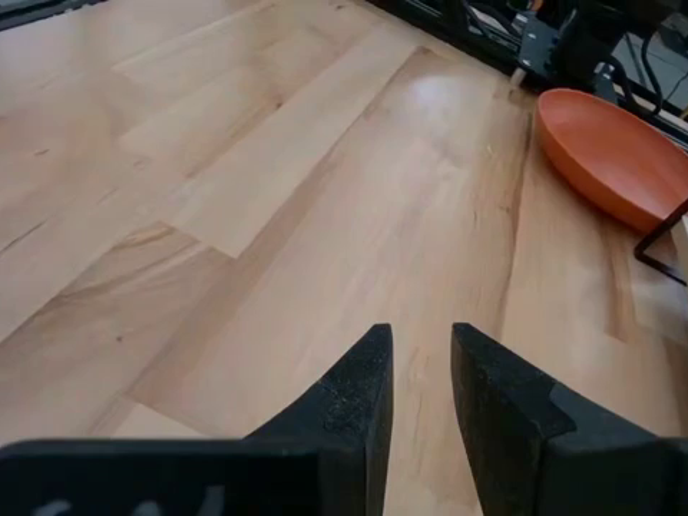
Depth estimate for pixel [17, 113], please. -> 25.2 cm
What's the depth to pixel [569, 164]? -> 36.0 cm
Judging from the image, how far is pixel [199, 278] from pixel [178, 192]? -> 5.7 cm
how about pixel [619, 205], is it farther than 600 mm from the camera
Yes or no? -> no
